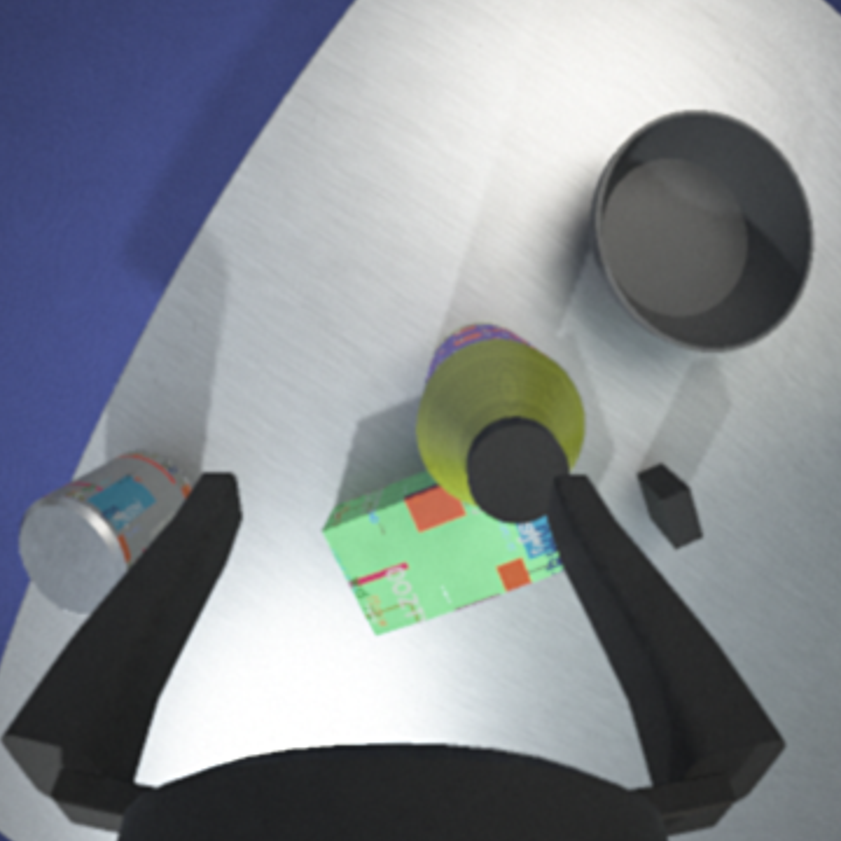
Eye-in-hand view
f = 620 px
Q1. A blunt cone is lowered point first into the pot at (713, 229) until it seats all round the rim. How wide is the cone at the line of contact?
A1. Around 12.6 centimetres

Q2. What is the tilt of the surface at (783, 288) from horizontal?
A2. Around 83 deg

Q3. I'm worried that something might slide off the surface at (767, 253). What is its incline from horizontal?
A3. Around 68 deg

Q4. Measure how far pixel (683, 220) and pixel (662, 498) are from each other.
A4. Around 16.8 centimetres

